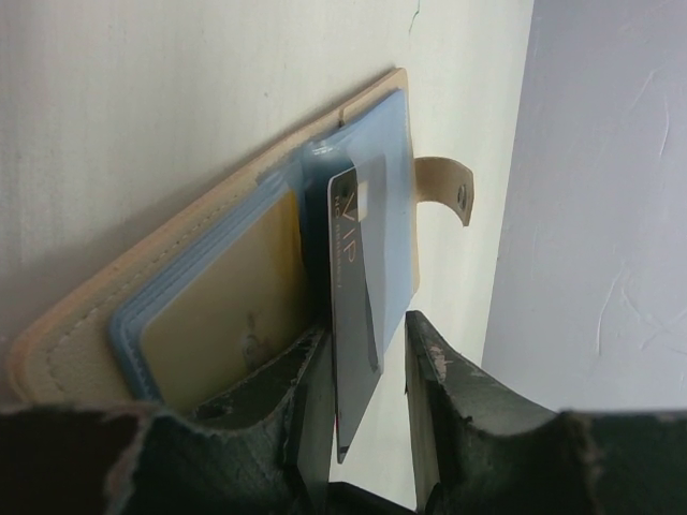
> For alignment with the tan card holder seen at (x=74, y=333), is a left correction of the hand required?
Yes
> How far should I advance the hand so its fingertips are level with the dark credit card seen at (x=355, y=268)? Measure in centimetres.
0.7
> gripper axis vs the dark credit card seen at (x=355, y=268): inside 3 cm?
Yes
